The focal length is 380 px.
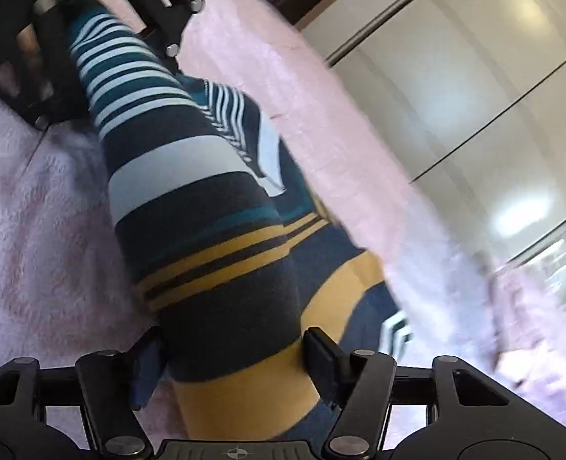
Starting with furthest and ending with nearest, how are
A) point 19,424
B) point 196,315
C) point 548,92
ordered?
point 548,92 > point 196,315 > point 19,424

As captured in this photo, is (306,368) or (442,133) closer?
(306,368)

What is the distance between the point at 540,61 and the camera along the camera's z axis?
5.935 ft

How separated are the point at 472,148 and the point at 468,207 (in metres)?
0.365

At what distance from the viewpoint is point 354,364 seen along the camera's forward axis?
95 mm

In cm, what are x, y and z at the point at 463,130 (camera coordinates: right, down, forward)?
(112.1, -61.6, 212.2)

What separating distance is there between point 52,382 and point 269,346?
0.217 feet

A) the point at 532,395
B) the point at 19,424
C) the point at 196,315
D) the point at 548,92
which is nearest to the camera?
the point at 19,424

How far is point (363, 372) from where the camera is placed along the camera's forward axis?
8.4cm

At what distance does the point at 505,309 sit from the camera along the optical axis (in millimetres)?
856

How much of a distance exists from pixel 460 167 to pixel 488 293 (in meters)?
1.483

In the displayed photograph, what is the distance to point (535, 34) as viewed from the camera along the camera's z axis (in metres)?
1.771

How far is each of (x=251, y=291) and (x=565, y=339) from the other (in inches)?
36.09

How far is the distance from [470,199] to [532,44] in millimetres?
1111

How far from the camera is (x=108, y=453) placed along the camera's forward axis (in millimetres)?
49

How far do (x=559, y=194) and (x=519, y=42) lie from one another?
3.195 ft

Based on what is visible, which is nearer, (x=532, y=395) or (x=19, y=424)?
(x=19, y=424)

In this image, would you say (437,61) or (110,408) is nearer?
(110,408)

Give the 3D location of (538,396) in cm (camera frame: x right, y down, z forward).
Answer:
(56.8, 34.7, 63.6)

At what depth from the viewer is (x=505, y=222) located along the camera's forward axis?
7.055 feet

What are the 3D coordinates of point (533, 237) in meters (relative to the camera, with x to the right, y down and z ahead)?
(1.637, 0.028, 2.102)

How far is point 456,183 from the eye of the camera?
7.266 feet

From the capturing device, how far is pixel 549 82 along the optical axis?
1823 mm
